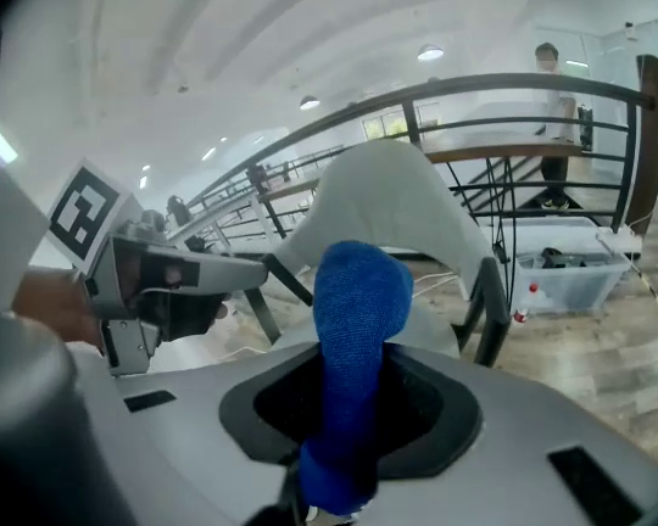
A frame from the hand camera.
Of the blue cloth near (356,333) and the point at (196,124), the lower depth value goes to the blue cloth near (356,333).
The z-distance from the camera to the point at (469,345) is 23.9 in.
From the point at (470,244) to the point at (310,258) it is 15.9 in.
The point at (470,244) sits 9.2 in from the camera.
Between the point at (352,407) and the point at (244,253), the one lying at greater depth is the point at (244,253).
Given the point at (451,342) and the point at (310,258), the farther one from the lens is the point at (310,258).
